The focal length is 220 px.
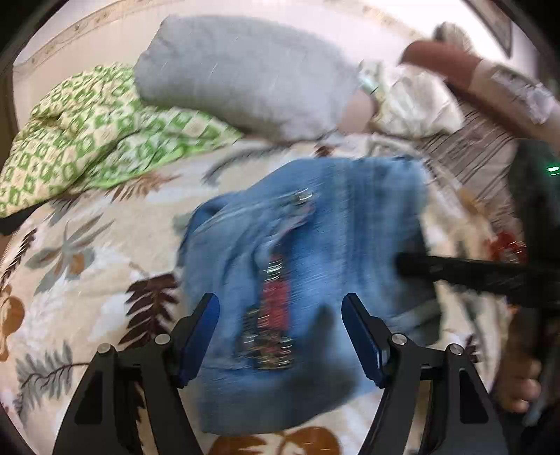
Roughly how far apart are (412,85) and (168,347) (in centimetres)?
86.6

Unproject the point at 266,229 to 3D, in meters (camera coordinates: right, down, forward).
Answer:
(-0.008, -0.007, 0.142)

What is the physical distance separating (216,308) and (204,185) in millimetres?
255

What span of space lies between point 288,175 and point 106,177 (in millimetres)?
365

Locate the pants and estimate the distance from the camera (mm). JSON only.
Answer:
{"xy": [315, 280], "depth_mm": 134}

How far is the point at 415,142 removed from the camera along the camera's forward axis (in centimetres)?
59.5

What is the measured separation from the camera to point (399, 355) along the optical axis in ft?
0.21

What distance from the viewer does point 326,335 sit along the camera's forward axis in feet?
0.40

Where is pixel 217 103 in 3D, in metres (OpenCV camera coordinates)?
(-0.129, -0.288, 0.370)

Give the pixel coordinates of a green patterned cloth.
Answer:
(88, 133)

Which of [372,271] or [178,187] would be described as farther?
[178,187]

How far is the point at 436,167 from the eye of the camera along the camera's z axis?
49.5 cm

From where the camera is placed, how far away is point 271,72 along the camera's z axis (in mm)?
361

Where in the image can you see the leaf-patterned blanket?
(88, 280)

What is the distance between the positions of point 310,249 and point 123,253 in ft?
0.72

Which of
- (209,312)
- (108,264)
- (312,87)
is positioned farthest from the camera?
(312,87)

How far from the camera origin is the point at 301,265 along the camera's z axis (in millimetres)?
135

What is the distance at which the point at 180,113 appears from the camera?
37.4 cm

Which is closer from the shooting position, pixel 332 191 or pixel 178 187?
pixel 332 191

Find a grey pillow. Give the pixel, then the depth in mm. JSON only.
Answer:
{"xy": [245, 70], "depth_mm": 349}

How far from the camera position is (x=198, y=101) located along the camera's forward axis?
14.33 inches
